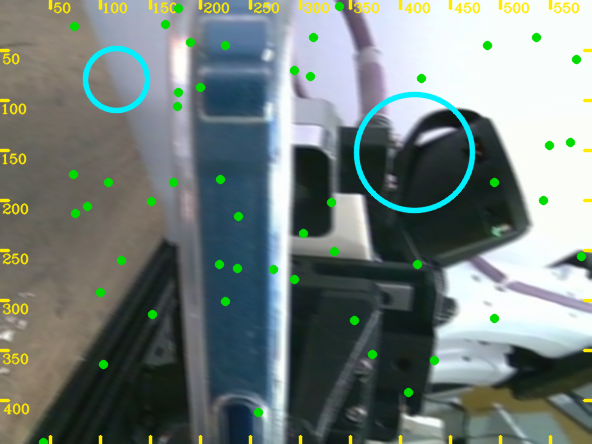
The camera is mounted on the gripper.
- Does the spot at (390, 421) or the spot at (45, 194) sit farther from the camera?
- the spot at (45, 194)
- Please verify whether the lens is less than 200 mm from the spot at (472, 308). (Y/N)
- N
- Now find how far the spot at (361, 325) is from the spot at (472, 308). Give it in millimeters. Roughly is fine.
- around 214 mm
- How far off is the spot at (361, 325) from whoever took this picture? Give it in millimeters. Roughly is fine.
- around 184 mm
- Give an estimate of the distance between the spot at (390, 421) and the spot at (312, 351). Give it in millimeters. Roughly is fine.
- around 67 mm
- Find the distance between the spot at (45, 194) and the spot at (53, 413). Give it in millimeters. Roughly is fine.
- around 179 mm
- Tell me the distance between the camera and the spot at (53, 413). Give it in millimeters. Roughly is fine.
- around 385 mm
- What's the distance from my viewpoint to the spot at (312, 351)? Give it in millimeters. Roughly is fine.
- around 175 mm
